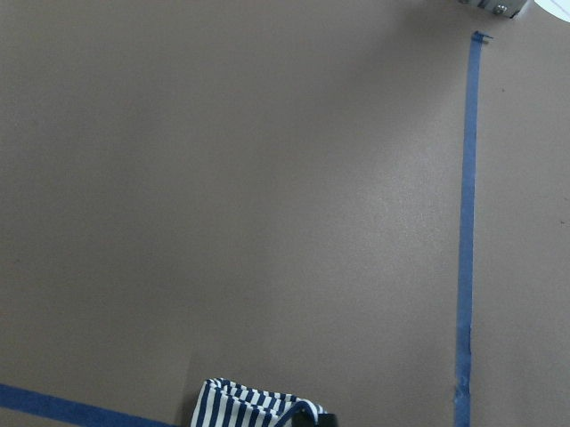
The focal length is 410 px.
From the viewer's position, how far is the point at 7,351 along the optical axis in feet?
0.704

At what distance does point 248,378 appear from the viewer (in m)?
0.229

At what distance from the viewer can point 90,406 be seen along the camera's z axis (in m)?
0.212

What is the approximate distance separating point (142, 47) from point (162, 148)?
86 millimetres

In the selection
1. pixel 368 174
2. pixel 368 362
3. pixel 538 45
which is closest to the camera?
pixel 368 362

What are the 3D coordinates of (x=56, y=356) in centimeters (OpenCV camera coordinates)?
(-12.1, 7.4, 21.8)

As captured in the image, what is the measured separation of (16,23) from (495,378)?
398mm

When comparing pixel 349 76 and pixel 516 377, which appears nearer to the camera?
pixel 516 377

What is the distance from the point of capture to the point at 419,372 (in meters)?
0.245

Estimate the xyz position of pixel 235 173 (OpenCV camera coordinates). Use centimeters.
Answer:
(-3.3, -2.8, 27.4)

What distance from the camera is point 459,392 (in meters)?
0.244

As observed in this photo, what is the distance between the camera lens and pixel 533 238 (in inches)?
11.52

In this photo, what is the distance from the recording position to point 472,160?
309 mm

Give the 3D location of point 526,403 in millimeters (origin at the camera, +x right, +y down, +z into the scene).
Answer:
(145, 113, 248)

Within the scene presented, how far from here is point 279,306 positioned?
24.6cm

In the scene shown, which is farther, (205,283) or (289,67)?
(289,67)

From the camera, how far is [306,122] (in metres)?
0.298

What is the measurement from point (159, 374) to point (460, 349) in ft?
0.582

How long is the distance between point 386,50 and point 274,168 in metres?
0.147

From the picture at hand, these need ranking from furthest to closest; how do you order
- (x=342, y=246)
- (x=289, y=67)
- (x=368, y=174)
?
(x=289, y=67) → (x=368, y=174) → (x=342, y=246)

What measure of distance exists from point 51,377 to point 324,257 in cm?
16.4

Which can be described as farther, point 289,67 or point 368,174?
point 289,67

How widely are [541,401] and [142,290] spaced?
0.813 feet
